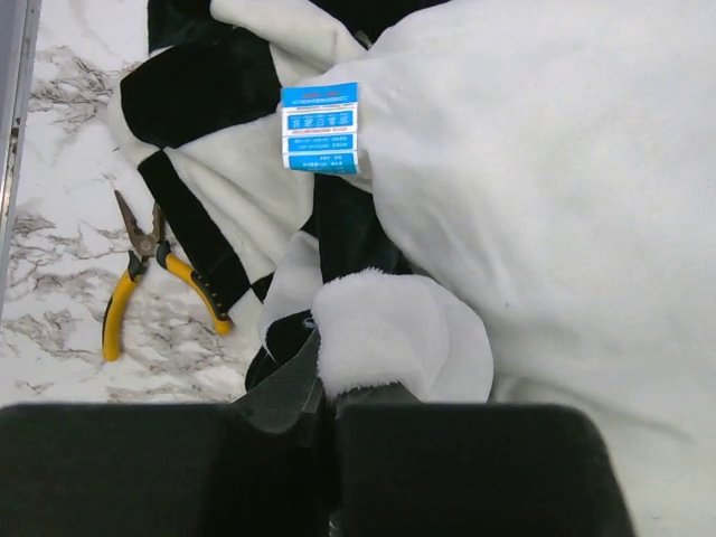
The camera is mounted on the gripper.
Query: Find the distance between the spot at (275, 203) and the camera. Report lengths in centimetres. Round it. Number only.
Result: 37
Query: Find the distance between the spot at (567, 225) and the camera. Report lengths in centimetres. Round it. Number only.
Result: 21
Query: Find the distance between the spot at (531, 316) and the camera. Report lengths in centimetres. Round it. Number only.
Result: 22
Query: Find the distance between the spot at (682, 139) and the camera. Report lengths in centimetres. Round it. Number only.
Result: 20
Query: Find the distance between the spot at (69, 449) and the camera. Report lengths in centimetres. Round it. Number only.
Result: 3
Query: Find the distance between the spot at (78, 159) and the camera. Report lengths in centimetres. Round it. Number only.
Result: 39
Query: distance camera the spot at (537, 294)
Report lengths in centimetres. Round it. Number only.
Result: 22
Query: Judging from the image, how far is the spot at (275, 203) from the spot at (682, 139)? Report lengths in centimetres. Round it. Number only.
Result: 28
